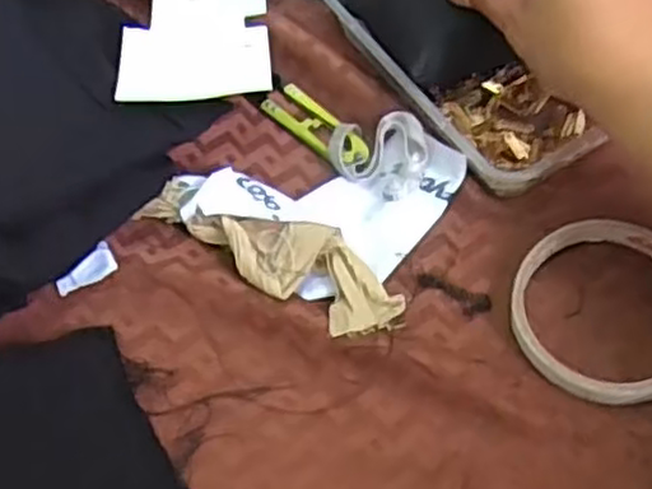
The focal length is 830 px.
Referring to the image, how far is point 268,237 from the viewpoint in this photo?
0.391 meters

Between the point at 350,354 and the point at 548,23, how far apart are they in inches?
6.51

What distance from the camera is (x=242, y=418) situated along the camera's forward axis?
0.364m

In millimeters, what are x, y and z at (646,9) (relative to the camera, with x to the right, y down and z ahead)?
(130, -96, 332)

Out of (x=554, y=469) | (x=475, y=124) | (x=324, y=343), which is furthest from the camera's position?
(x=475, y=124)

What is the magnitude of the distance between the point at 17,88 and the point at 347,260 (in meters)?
0.176

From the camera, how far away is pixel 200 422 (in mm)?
363

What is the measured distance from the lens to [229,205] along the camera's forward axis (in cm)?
38.9

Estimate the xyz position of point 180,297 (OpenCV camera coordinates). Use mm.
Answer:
(-68, 25, 390)

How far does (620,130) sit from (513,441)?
134 millimetres

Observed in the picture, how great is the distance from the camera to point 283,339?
37.7cm

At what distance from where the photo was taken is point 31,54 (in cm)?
41.5

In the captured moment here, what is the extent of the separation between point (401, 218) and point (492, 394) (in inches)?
3.81

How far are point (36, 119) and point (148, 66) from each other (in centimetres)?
6.3

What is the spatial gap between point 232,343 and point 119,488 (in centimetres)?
7.7

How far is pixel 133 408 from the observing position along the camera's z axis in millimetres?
367

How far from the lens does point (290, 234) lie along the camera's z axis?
385 millimetres

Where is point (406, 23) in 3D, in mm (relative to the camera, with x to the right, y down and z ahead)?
(43, -118, 440)

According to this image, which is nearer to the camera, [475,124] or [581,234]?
[581,234]

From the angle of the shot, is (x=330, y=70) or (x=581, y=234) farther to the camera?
(x=330, y=70)

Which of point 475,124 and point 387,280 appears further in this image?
point 475,124

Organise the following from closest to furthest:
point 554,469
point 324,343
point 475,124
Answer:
point 554,469
point 324,343
point 475,124

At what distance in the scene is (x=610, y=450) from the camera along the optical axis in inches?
13.12
